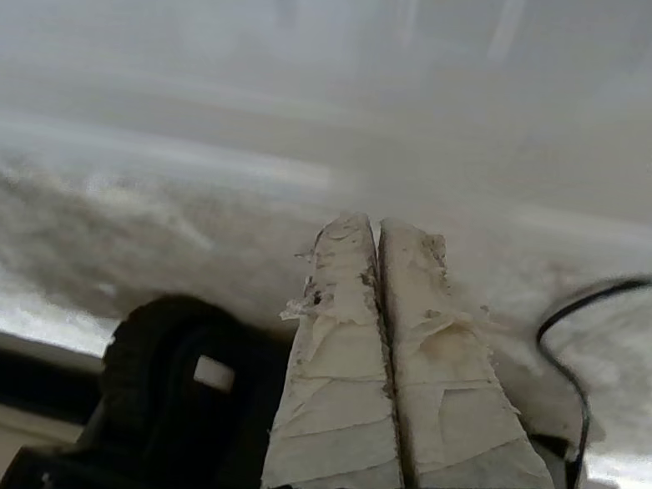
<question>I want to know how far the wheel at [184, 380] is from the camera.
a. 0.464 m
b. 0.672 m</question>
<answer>a</answer>
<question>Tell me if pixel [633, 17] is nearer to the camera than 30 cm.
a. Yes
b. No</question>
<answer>a</answer>
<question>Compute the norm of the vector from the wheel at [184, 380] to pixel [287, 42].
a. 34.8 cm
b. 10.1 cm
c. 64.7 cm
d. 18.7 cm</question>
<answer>a</answer>
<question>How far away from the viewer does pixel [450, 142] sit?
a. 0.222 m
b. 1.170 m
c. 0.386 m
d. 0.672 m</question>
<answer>a</answer>
